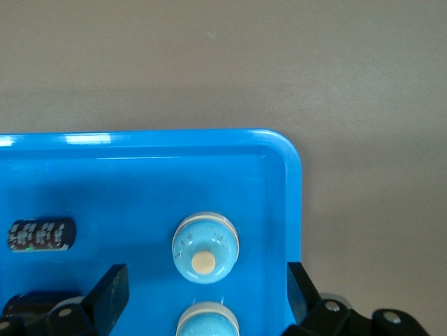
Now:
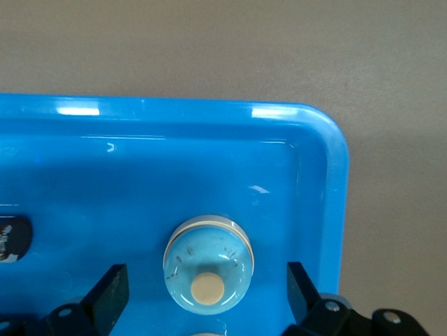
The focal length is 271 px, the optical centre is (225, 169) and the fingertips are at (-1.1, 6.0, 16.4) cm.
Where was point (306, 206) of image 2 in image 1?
[275, 201]
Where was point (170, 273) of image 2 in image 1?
[177, 253]
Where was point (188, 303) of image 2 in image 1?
[191, 275]
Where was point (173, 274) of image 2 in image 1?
[179, 253]
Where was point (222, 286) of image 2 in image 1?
[213, 261]
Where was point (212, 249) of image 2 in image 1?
[206, 235]
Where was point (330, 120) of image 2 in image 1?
[285, 138]
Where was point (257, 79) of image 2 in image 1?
[234, 110]
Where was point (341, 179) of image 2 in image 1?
[297, 180]
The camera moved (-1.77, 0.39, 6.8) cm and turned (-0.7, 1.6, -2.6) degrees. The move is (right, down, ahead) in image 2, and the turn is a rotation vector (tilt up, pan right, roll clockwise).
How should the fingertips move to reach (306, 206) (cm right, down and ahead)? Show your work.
In image 1: (275, 201)
Lens distortion: small
Corrected for the turn = (275, 201) rotated by (0.7, -1.6, 2.6) degrees = (266, 200)
Shift in x = 266 - 306 = -40 px
Pixels from centre = 266 - 225 = 41 px
Depth = (focal length * move right - pixels from centre * move ahead) / shift = (271 * (-1.77) - 41 * 6.8) / (-40) = (-479.67 - 278.8) / (-40) = -758.47 / (-40) = 19.0 cm
Right of the camera ~ 5.8 cm
Down from the camera ~ 2.7 cm
From the fingertips = (right, down, depth) - fingertips = (5.8, 2.7, 19.0) - (-1.1, 6.0, 16.4) = (6.9, -3.3, 2.6) cm
Between the fingers? no
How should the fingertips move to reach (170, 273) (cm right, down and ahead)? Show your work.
In image 1: (177, 253)
Lens distortion: small
Corrected for the turn = (177, 253) rotated by (0.7, -1.6, 2.6) degrees = (166, 247)
Shift in y = 247 - 273 = -26 px
Pixels from centre = 247 - 169 = 78 px
Depth = (focal length * move down - pixels from centre * move ahead) / shift = (271 * 0.39 - 78 * 6.8) / (-26) = (105.69 - 530.4) / (-26) = -424.71 / (-26) = 16.3 cm
Right of the camera = (x - centre x) * depth / focal length = (170 - 225) * 16.3 / 271 = -3.3 cm
Down from the camera = (y - centre y) * depth / focal length = (273 - 169) * 16.3 / 271 = 6.3 cm
From the fingertips = (right, down, depth) - fingertips = (-3.3, 6.3, 16.3) - (-1.1, 6.0, 16.4) = (-2.2, 0.3, -0.1) cm
Between the fingers? maybe
